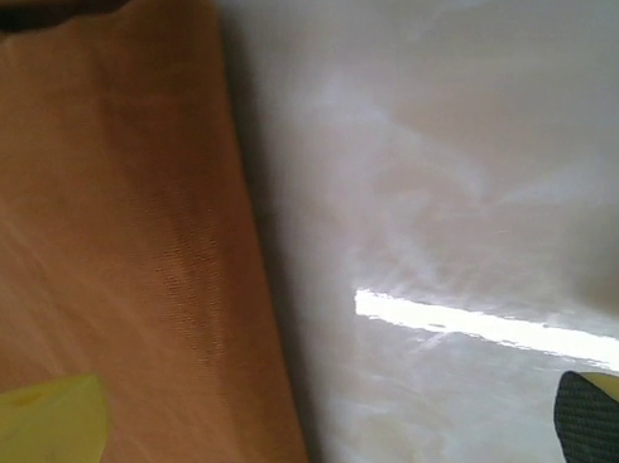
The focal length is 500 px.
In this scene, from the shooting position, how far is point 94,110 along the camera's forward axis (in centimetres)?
10.4

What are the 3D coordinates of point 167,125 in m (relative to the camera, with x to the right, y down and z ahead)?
(-0.030, -0.023, 0.107)

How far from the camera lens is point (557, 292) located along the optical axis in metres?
0.107

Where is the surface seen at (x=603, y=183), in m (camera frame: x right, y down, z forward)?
(0.057, -0.009, 0.093)

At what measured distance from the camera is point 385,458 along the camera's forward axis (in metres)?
0.160

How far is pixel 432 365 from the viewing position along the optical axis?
5.29 inches

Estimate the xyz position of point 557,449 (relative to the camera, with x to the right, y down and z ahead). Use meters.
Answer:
(0.062, 0.055, 0.123)

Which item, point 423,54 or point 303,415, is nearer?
point 423,54

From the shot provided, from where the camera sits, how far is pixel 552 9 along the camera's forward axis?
86 millimetres

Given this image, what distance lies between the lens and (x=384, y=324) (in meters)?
0.138

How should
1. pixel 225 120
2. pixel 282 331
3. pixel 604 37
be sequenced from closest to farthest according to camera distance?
pixel 604 37 < pixel 225 120 < pixel 282 331

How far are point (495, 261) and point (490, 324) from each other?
0.018 meters

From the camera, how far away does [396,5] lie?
0.332ft

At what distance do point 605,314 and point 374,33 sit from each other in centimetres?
7.8

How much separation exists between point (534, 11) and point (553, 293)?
59mm

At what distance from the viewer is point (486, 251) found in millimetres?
112

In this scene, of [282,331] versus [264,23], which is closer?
[264,23]

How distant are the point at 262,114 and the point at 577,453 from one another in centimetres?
10.3

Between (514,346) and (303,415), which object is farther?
(303,415)

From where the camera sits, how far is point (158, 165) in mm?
109

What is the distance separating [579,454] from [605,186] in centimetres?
5.0

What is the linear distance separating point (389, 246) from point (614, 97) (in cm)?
6.0

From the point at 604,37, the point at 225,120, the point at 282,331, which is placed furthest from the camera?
the point at 282,331
